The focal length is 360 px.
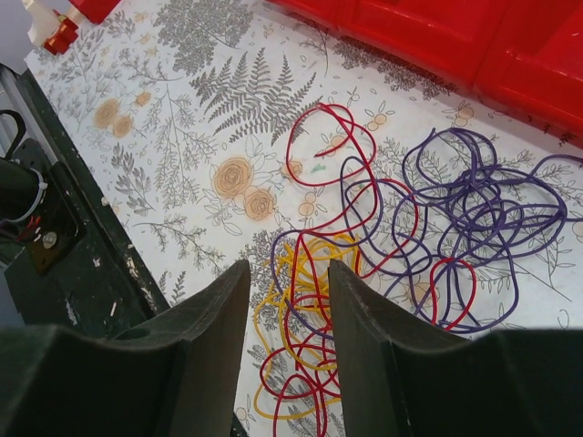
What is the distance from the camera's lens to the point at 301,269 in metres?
0.26

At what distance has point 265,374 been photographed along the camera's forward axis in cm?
25.3

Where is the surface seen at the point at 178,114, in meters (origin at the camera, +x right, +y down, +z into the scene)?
(-0.117, -0.113, 0.371)

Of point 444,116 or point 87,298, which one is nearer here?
point 444,116

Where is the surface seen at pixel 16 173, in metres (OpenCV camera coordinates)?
(-0.296, -0.053, 0.380)

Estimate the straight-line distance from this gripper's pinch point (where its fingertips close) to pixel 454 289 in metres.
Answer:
0.13

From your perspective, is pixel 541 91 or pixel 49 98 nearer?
pixel 541 91

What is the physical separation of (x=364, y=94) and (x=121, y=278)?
0.28 metres

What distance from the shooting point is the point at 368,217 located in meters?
0.26

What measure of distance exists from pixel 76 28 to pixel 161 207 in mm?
366

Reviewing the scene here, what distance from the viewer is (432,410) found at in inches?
1.92

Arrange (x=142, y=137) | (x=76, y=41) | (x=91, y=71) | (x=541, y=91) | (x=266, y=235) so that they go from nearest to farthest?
(x=541, y=91) → (x=266, y=235) → (x=142, y=137) → (x=91, y=71) → (x=76, y=41)

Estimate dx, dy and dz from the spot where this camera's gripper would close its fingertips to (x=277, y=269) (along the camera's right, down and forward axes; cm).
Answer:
(-1.0, 1.7, 12.4)

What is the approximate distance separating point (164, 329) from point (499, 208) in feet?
0.72

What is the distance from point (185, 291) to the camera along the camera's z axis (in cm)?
30.0

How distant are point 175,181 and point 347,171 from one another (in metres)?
0.17

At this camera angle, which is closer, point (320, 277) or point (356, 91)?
point (320, 277)

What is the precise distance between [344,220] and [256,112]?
140 mm

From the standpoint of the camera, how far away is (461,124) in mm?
254

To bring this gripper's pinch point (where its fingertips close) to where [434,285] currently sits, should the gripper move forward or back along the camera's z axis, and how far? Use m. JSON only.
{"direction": "forward", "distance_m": 0.079}

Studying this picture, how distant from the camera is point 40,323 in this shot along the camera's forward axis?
13.95 inches

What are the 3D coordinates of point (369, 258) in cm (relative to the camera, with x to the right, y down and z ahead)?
(5.4, 2.5, 25.0)

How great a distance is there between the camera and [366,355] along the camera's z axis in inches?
2.92

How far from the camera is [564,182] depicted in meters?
0.22

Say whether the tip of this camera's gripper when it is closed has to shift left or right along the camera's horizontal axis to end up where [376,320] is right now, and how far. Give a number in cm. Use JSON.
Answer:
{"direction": "right", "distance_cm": 2.1}

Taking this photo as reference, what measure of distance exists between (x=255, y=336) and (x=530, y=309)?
7.04 inches

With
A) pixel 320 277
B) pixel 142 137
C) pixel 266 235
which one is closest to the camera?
pixel 320 277
